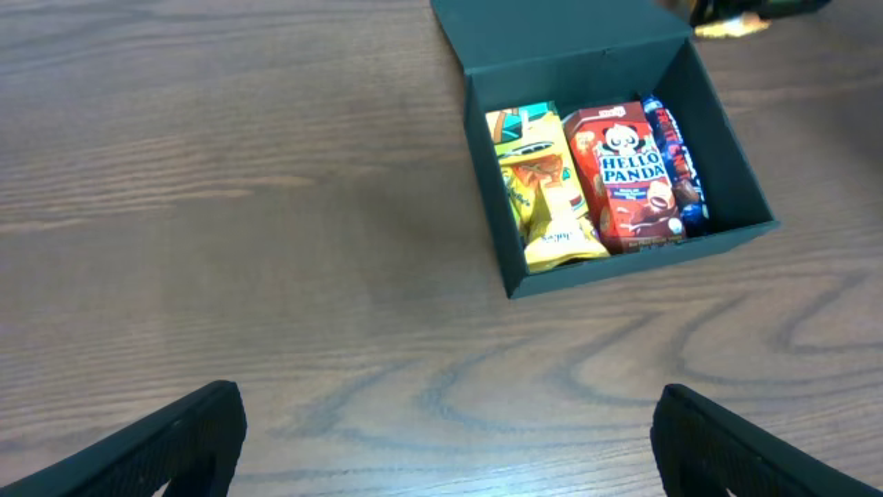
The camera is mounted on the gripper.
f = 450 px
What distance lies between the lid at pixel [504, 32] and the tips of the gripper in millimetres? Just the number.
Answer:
393
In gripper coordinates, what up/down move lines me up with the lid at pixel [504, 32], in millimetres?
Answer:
70 up
